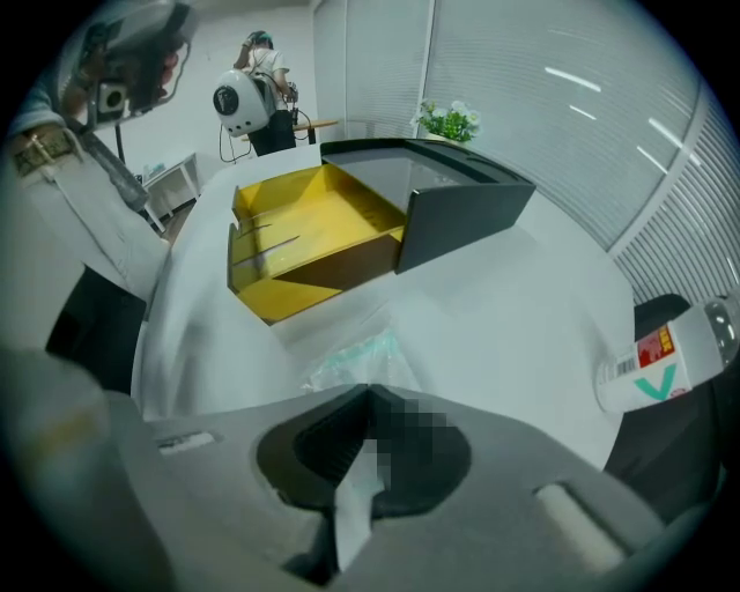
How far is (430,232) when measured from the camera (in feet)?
0.455

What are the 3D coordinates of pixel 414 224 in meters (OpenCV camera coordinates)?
(0.031, -0.054, 0.122)

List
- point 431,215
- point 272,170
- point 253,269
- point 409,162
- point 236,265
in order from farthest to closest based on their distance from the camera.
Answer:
point 272,170 > point 409,162 > point 253,269 > point 431,215 > point 236,265

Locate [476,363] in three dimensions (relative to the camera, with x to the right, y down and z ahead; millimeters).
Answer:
(81, 51, 119)

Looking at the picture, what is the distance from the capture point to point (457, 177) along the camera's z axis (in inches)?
6.68

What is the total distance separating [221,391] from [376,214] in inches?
9.31

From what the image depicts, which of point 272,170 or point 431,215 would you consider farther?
point 272,170

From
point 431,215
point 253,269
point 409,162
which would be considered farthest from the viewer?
point 409,162

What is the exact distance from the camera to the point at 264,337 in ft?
0.409

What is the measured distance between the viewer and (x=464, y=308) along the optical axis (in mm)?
146

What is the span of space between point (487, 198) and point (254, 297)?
0.216m

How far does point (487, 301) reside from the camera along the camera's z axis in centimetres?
15.1

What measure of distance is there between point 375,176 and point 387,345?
15.8 cm

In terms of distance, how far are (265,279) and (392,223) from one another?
15.2 centimetres

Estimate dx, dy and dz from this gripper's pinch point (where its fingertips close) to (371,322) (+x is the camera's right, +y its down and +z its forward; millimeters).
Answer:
(7, -34, 29)

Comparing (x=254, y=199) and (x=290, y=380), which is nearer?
(x=290, y=380)

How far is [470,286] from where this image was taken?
0.523 ft

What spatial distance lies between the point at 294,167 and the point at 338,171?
21.5 cm

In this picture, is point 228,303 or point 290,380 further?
point 228,303

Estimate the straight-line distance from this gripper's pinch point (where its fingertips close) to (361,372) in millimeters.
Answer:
16

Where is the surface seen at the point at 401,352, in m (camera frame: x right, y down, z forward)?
(0.022, 0.039, 0.124)

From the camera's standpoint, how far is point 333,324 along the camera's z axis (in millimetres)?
134

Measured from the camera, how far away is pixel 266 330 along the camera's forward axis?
0.128 m

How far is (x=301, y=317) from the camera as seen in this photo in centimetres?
13.5

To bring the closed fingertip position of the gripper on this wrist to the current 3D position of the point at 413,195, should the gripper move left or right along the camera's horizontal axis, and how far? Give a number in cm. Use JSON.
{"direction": "right", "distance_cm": 3.3}

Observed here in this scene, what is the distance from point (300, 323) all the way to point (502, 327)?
6.90 inches
